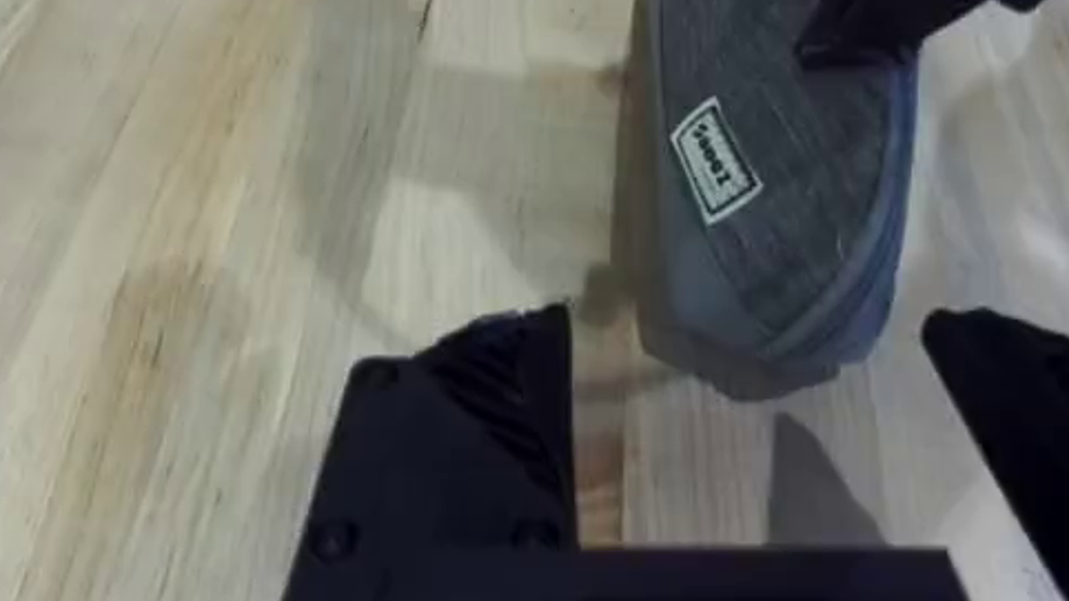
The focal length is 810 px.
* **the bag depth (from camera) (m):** 0.230
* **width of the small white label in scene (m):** 0.017
